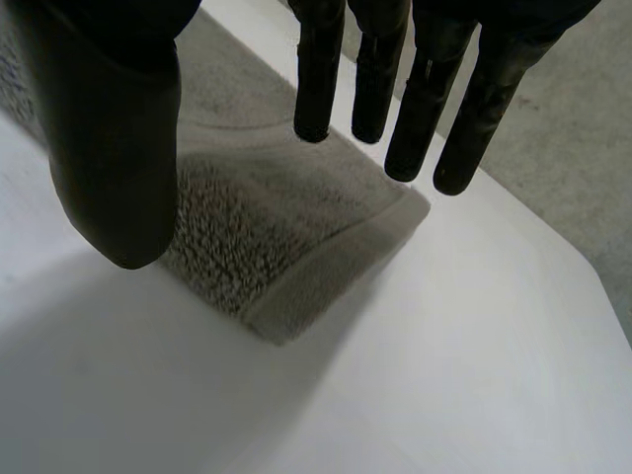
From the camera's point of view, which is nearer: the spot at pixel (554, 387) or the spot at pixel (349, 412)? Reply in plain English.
I'd say the spot at pixel (349, 412).
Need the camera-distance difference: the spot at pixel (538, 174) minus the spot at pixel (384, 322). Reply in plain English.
Around 37.0 cm deeper.
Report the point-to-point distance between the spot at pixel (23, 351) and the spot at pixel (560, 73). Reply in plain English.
Straight line: 63.2 cm.
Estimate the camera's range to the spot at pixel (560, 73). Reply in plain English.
Its depth is about 51.6 cm.
